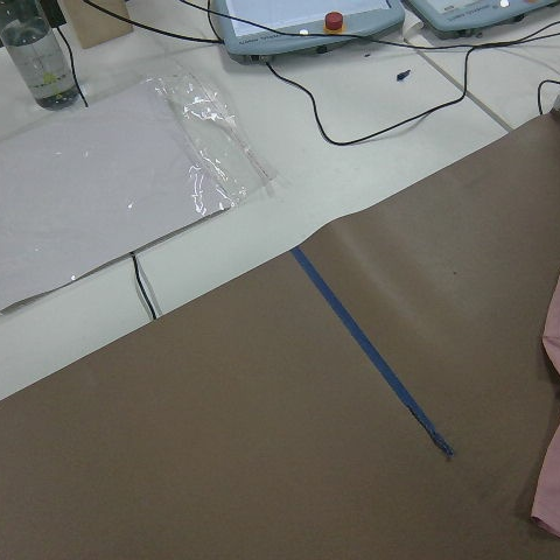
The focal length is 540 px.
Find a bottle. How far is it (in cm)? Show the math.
Pixel: (30, 53)
Opposite edges: (11, 60), (56, 37)
Span in pixels = √((56 − 11)² + (60 − 37)²) = 51 px
Actual span ≈ 7.1 cm
Depth = focal length × actual span ÷ span in pixels = 540 × 7.1 ÷ 51 = 75.2 cm
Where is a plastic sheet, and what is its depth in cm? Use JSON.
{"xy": [83, 175], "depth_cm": 75.7}
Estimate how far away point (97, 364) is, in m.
0.509
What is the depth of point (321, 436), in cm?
46.6
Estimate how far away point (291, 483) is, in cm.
44.7
